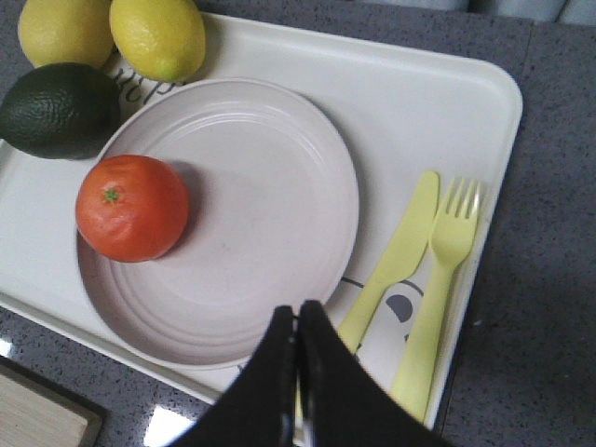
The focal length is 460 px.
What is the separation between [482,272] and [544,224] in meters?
0.047

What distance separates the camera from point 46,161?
373 millimetres

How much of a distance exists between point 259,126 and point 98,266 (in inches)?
5.94

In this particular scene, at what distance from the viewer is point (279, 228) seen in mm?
314

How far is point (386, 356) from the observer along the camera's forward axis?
0.274 meters

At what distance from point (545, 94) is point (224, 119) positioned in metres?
0.223

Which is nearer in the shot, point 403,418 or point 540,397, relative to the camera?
point 403,418

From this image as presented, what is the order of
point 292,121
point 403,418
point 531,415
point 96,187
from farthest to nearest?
1. point 292,121
2. point 96,187
3. point 531,415
4. point 403,418

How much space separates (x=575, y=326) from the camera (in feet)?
0.859

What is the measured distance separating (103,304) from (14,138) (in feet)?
0.446

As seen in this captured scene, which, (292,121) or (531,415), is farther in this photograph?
(292,121)

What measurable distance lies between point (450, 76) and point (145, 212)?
8.71 inches

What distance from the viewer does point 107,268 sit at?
322mm

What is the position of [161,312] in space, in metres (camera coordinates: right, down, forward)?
(-0.091, 0.068, 0.315)

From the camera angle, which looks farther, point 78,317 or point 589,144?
point 78,317

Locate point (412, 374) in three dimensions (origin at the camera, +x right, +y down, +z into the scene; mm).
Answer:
(66, 92, 262)

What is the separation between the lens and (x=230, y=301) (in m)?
0.306

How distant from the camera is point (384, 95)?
0.326 m

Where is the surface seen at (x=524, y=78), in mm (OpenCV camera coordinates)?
(155, -90, 312)

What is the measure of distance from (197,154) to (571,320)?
0.267 meters

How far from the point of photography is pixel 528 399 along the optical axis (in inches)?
10.09

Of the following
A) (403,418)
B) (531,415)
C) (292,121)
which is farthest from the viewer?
(292,121)

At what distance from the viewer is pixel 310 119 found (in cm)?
32.8
